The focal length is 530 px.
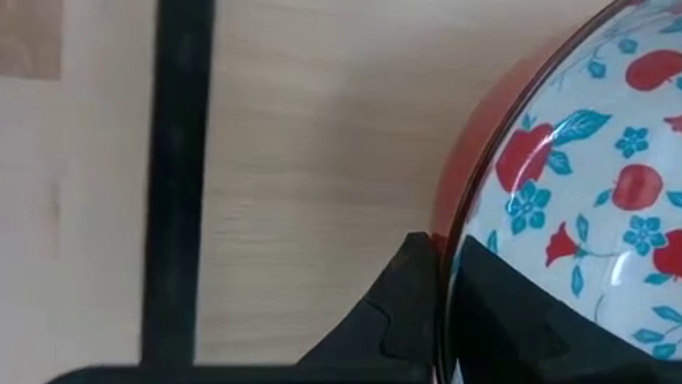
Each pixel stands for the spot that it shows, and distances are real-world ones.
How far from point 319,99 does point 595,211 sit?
0.18 metres

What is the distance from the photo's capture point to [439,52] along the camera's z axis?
295 millimetres

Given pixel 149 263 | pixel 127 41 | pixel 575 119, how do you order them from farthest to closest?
pixel 149 263 > pixel 127 41 > pixel 575 119

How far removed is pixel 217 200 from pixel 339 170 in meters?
0.07

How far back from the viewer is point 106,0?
268 millimetres

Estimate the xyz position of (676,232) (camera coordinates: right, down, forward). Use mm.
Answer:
(97, 12, 144)

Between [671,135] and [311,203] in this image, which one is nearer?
[671,135]

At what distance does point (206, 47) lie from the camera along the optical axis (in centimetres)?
27.8

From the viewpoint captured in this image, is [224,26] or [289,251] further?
[289,251]

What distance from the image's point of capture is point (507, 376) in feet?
0.22

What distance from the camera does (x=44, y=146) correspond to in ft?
0.91

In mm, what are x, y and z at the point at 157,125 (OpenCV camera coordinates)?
(-95, -35, 283)

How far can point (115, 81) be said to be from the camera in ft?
0.91

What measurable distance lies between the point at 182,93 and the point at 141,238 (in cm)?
8.1

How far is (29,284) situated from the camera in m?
0.29

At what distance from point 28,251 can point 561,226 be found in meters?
0.27

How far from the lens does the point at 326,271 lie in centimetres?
31.0

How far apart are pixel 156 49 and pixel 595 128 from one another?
0.22m

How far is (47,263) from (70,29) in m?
0.12

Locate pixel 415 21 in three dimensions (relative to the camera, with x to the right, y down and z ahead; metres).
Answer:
(0.042, -0.096, 0.290)

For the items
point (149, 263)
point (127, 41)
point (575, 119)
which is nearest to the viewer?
point (575, 119)

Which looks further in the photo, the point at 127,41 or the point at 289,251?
the point at 289,251

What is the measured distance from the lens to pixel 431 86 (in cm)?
29.8
